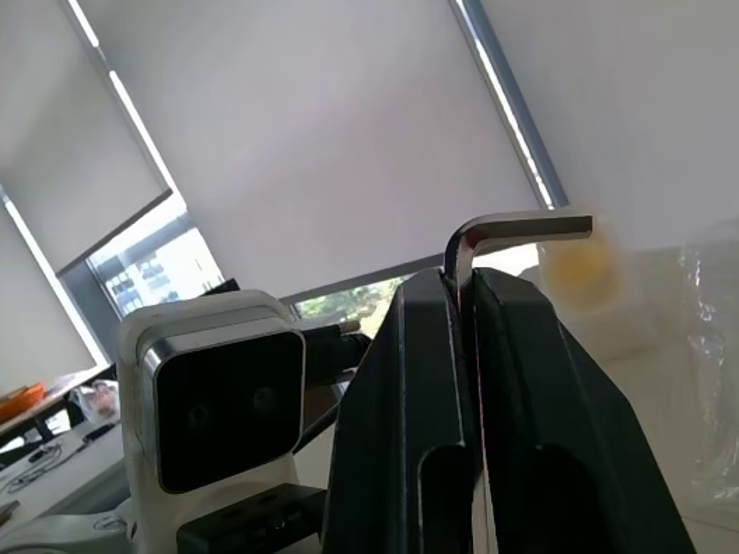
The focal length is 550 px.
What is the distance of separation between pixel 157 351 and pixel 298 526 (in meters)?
0.06

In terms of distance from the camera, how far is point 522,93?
0.85 metres

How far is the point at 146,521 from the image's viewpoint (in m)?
0.15

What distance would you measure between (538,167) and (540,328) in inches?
34.05

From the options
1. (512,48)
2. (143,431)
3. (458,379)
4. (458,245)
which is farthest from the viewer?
(512,48)

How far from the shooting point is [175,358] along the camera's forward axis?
13.7 centimetres

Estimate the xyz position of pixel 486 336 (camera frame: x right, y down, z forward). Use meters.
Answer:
(0.017, 0.008, 0.078)

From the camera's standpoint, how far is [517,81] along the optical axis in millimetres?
854

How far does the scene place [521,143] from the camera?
0.88 metres

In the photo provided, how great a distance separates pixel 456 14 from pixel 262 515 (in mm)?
869

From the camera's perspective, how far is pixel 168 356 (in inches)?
5.38

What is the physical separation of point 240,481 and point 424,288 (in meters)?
0.11

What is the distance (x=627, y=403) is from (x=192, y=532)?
4.82 inches

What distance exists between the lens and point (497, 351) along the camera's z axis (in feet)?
0.24

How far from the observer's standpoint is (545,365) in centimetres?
6.7

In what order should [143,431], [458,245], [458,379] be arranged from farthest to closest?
[143,431], [458,245], [458,379]

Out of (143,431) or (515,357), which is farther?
(143,431)

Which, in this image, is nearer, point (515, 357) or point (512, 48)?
point (515, 357)

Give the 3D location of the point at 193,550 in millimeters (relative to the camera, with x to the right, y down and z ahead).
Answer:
(-44, 68, 140)

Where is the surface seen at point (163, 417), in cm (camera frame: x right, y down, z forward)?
(-5.1, 3.5, 13.8)

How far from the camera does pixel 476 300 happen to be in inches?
3.41

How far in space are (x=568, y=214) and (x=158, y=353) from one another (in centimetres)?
10.1

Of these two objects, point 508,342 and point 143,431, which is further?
point 143,431
